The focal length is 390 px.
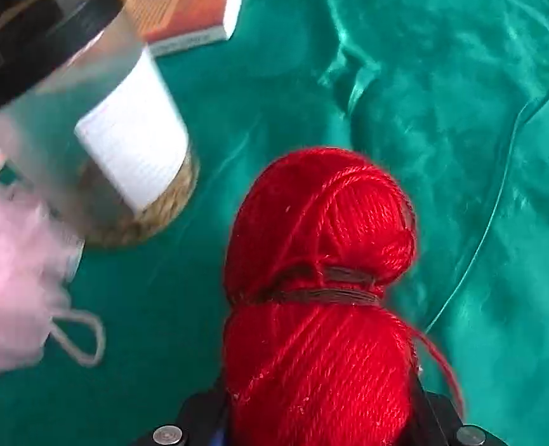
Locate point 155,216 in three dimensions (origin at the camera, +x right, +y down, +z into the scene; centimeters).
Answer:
(-6.0, -0.4, 19.3)

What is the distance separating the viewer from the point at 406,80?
9.38 inches

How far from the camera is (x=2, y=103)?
112mm

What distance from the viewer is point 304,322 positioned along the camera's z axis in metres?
0.088

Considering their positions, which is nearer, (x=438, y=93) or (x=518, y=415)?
(x=518, y=415)

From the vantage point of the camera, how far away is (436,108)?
0.716 feet

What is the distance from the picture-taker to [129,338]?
177mm

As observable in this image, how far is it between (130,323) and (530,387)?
18.6 centimetres

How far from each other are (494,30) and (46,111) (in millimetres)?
324

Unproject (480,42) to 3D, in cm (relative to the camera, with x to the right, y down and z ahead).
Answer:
(15.7, -14.7, 25.5)

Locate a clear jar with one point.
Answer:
(92, 119)

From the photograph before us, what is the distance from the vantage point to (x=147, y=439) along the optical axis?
72mm

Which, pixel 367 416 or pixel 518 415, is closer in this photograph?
pixel 367 416

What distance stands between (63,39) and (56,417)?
17.2 centimetres

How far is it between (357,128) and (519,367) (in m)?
0.153

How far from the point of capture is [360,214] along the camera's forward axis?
10.1cm

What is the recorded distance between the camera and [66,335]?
18.4 centimetres

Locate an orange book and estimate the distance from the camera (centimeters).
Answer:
(187, 2), 33.5 centimeters

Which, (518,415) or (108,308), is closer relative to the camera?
(518,415)

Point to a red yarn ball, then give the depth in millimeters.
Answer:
(320, 347), 84 millimeters
